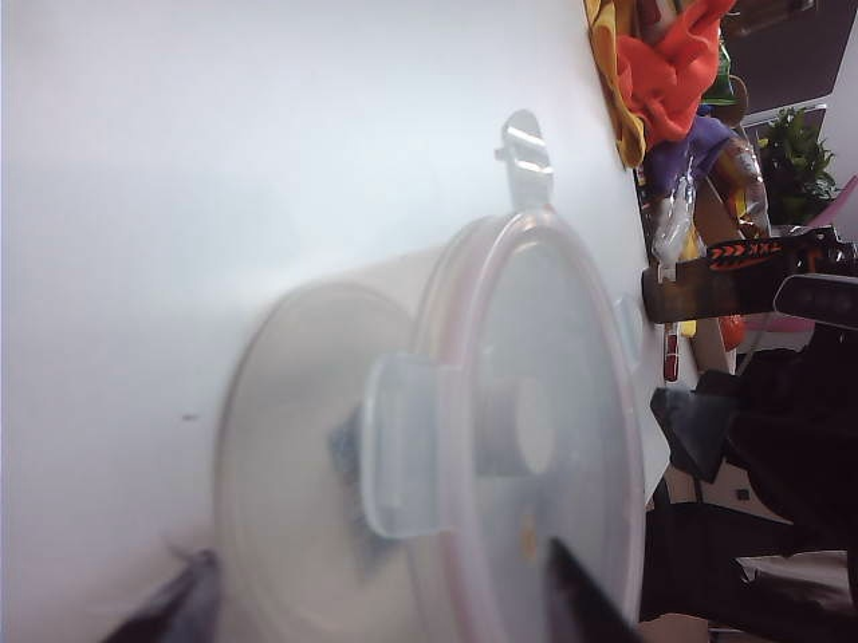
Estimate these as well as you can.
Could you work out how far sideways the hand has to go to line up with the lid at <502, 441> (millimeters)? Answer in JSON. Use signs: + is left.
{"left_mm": -28}
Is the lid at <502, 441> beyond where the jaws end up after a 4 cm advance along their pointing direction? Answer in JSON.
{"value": true}
